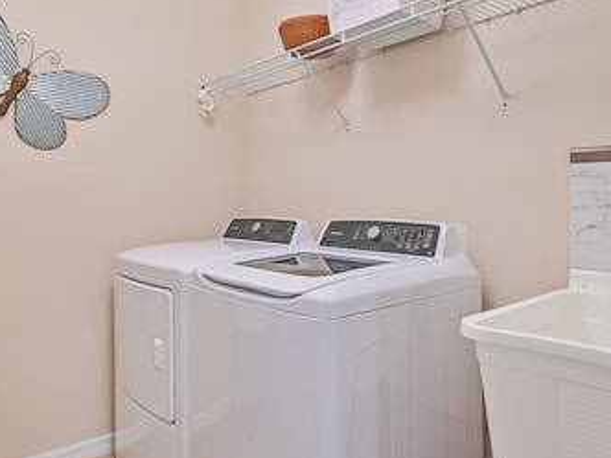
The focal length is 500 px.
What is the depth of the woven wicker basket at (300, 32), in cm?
191.7
